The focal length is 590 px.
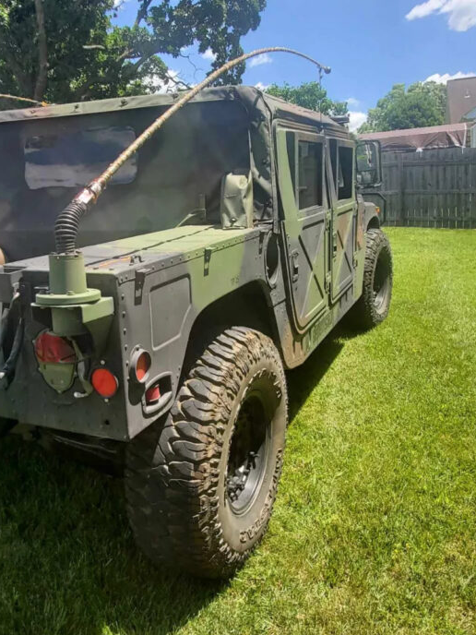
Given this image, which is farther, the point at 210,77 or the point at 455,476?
the point at 455,476

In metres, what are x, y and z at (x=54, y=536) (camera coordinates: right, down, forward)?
(-0.86, 1.03, 2.77)

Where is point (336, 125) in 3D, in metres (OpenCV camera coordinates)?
(0.75, -1.48, 4.56)

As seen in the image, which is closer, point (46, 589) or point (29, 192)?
point (46, 589)

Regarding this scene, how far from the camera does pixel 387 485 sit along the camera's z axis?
3.23 m

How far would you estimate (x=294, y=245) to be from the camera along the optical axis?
11.0ft

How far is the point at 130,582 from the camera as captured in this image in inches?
98.3

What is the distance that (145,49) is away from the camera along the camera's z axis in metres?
17.1

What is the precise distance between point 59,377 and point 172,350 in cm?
43

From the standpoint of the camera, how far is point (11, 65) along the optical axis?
500 inches

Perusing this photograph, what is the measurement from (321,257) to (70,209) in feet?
7.89

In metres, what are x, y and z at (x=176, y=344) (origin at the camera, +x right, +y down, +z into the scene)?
(-0.22, 0.10, 2.12)

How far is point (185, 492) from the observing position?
2.14m

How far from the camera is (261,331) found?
3069 mm

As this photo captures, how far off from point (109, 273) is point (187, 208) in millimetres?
1549

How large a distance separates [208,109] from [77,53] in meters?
12.2

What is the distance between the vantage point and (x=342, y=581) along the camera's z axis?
253cm

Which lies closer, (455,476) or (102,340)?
(102,340)

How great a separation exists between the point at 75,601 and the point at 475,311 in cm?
562

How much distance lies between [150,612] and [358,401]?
94.1 inches

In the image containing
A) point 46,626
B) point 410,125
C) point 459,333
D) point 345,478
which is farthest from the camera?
point 410,125

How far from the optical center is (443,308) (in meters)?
6.89

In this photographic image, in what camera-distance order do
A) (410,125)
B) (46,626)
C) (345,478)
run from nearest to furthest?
(46,626)
(345,478)
(410,125)
